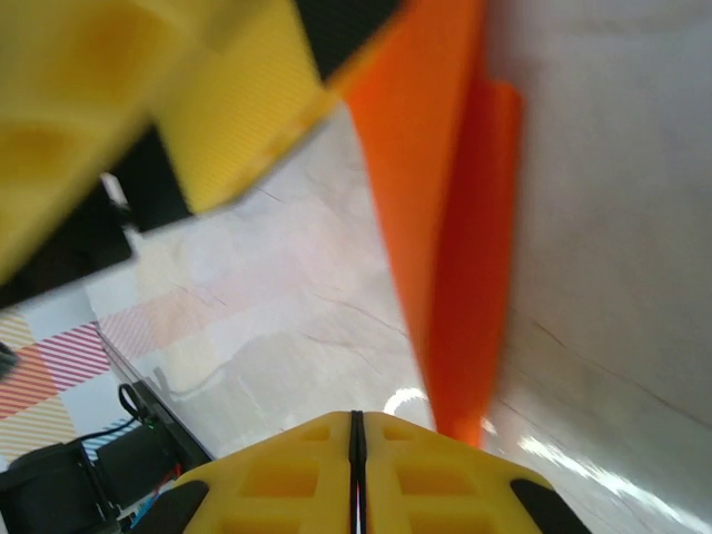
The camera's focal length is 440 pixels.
1. Camera-wise, pixel (575, 434) or pixel (27, 366), which is closer? Tell me briefly.
Pixel (575, 434) is closer.
2. Is pixel (95, 38) more than 1.6 cm from where the picture was taken? Reply YES or NO.
YES
3. Guess how far pixel (625, 95) is from the lens. Tell me briefly.
That's 6.2 cm.
4. Checking: how far is pixel (66, 116) from my camera right now? Tell me briefly.
I'd say 3.6 cm.
5. Camera-to-pixel (228, 484) range? Tell me briefly.
6.2 cm from the camera.
6. How far away from the viewer does pixel (145, 448) sit? Tell me briefly.
40.1 cm or so.
7. Measure how far pixel (95, 38) and pixel (27, 366) are from each other. Tell me briefly.
Roughly 73.1 cm in a straight line.
